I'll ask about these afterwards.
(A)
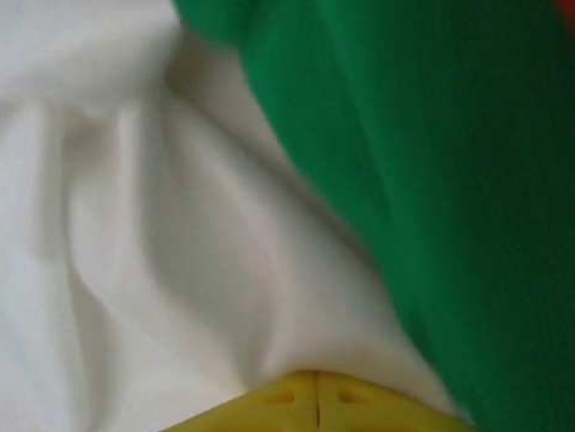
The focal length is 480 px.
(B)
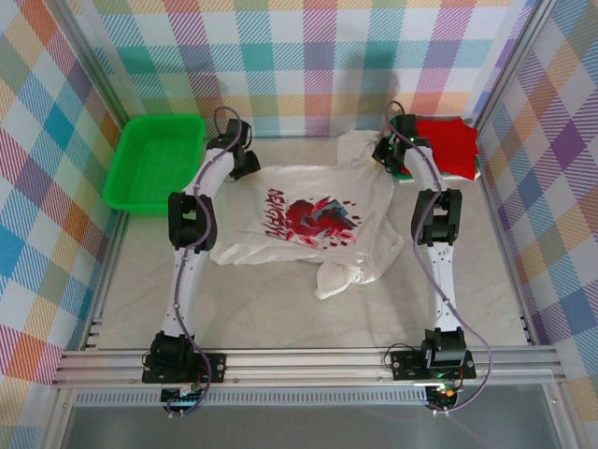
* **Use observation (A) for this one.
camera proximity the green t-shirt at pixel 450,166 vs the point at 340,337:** green t-shirt at pixel 450,166
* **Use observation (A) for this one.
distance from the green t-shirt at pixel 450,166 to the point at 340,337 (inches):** 1.6
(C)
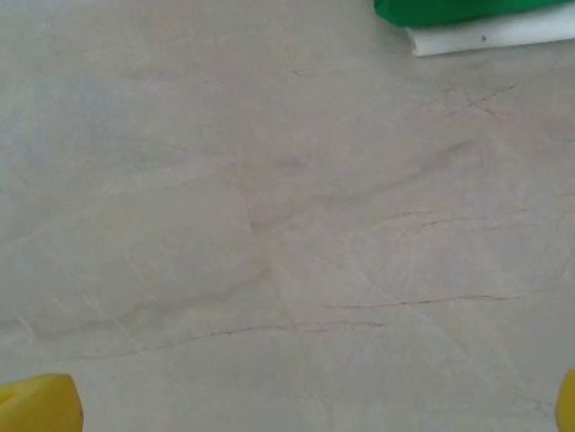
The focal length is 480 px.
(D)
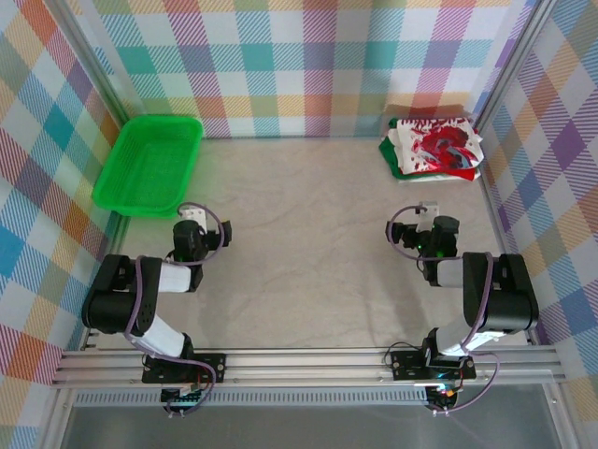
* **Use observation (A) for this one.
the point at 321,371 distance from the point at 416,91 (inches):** 2.2
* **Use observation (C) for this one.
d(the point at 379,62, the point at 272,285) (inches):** 5.0
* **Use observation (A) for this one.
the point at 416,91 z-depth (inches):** 2.4
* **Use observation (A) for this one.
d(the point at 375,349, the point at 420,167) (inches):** 1.5
